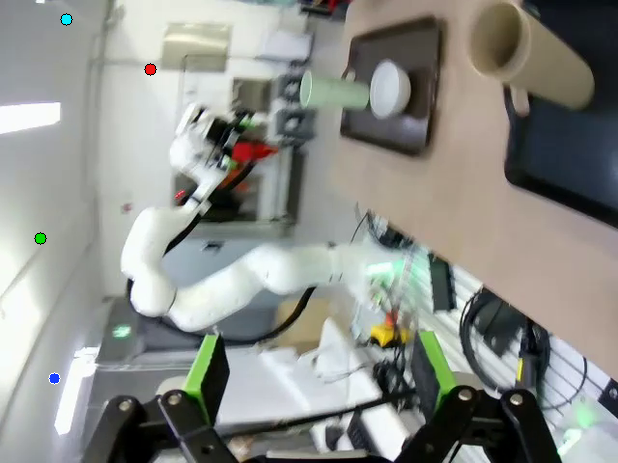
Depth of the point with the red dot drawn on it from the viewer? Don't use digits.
three hundred thirty-eight centimetres
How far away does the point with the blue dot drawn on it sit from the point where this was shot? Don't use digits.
two hundred fourteen centimetres
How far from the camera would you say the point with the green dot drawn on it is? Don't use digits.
two hundred twenty-one centimetres
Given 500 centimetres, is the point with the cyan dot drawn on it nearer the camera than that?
yes
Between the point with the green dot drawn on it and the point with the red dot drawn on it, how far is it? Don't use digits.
two hundred twenty-eight centimetres
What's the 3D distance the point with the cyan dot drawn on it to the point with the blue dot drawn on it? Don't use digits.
three hundred eighteen centimetres
